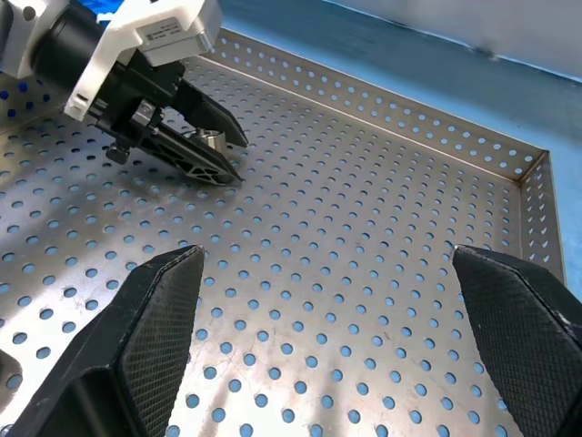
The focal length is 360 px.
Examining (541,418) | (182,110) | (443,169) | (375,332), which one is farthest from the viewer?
(443,169)

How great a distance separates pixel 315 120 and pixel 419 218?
5.85 inches

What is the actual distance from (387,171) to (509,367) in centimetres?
26.6

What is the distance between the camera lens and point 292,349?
7.79 inches

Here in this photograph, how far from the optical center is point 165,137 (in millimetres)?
232

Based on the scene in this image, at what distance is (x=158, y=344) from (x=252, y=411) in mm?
124

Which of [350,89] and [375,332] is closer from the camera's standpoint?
[375,332]

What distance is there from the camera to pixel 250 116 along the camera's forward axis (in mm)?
346

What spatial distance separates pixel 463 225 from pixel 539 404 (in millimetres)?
250

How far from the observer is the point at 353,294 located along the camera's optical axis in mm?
229

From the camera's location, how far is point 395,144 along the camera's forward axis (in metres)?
0.361

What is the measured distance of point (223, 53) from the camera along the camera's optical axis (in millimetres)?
401

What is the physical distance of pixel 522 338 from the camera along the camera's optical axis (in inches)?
2.79

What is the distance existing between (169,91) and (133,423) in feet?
0.679

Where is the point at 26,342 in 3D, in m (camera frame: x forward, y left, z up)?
(0.177, 0.130, -0.062)

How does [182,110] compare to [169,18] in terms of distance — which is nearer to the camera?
[169,18]

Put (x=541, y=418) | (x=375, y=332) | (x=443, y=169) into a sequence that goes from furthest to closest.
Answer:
1. (x=443, y=169)
2. (x=375, y=332)
3. (x=541, y=418)

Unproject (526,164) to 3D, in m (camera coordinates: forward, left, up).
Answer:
(0.342, -0.233, 0.053)

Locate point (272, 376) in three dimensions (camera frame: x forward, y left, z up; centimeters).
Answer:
(18.6, 0.7, -8.3)

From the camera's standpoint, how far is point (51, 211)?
0.755 ft

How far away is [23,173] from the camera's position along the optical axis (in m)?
0.247

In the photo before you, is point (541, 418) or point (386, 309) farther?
point (386, 309)

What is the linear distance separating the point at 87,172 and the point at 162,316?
0.228 metres
